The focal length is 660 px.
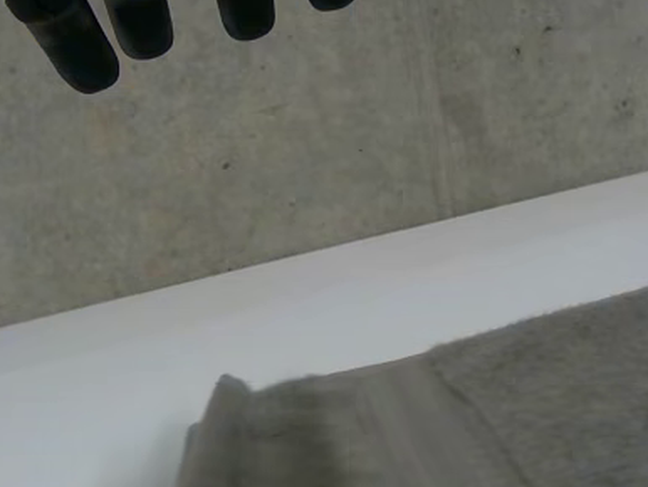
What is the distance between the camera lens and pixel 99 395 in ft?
1.246

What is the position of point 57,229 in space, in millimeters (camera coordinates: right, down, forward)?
(-242, -13, 609)

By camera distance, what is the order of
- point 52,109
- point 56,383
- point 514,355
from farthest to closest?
point 52,109 → point 56,383 → point 514,355

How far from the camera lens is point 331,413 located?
29.6cm

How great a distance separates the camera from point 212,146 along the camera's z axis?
2.034ft

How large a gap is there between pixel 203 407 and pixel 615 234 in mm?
327

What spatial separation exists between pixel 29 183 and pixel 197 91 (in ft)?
0.560

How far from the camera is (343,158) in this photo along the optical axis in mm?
644

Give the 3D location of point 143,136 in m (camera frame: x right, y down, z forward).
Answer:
(-0.164, -0.097, 0.608)

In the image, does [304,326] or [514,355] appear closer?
[514,355]

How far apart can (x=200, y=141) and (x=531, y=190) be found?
1.116 feet

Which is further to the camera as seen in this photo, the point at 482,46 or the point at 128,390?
the point at 482,46

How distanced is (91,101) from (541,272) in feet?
1.359

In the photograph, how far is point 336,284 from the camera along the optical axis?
1.676ft

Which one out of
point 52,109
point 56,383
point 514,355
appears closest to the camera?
point 514,355

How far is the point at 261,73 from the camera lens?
0.616 metres

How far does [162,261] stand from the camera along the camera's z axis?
0.629 m

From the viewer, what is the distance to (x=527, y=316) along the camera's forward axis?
0.356 meters

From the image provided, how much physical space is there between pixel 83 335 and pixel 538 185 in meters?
0.463

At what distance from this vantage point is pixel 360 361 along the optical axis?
1.136ft

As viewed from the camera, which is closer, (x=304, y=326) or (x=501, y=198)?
(x=304, y=326)

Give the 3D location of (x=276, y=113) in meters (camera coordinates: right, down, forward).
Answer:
(-0.044, -0.122, 0.625)

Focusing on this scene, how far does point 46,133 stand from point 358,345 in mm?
379
